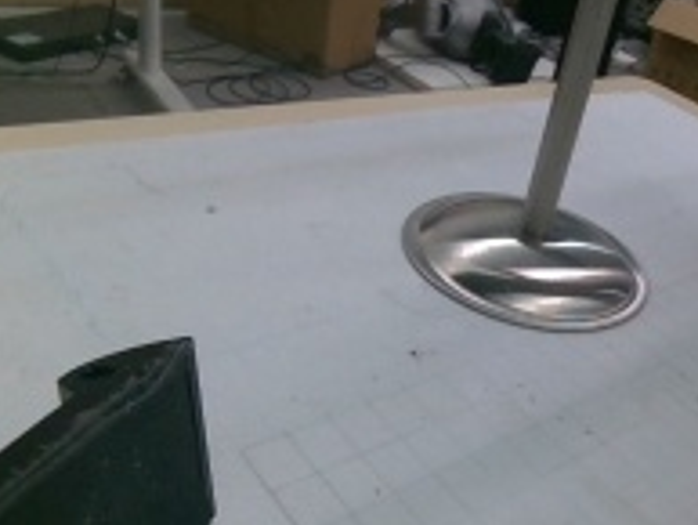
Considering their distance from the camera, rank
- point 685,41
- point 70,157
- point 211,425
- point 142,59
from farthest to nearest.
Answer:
1. point 685,41
2. point 142,59
3. point 70,157
4. point 211,425

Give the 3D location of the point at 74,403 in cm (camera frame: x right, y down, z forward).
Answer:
(-2.4, 1.3, 7.5)

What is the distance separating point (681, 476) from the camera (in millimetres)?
319

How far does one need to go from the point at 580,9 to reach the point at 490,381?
0.194 m

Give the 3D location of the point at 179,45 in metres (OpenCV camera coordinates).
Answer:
(-0.473, -0.623, 2.476)

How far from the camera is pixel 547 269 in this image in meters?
0.444

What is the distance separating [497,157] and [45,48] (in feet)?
6.227

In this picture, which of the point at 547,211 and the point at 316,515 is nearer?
the point at 316,515

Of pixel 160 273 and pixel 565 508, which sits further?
pixel 160 273

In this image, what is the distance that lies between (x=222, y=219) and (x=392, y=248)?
0.094 metres

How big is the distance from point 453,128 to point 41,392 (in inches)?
15.40

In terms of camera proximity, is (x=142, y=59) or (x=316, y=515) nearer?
(x=316, y=515)

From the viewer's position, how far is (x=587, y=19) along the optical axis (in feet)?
1.290

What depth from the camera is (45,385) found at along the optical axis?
1.081 feet

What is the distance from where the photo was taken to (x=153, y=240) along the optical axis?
0.428m

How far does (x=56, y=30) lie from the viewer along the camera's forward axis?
228.2cm

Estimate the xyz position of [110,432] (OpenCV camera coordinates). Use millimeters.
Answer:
(-20, 15, 72)

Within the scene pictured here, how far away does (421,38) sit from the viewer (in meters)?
2.731

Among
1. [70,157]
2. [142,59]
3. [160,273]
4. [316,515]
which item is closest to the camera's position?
[316,515]

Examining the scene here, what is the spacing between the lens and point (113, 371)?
0.267ft

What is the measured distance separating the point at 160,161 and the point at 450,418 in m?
0.260

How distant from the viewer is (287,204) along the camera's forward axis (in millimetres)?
480
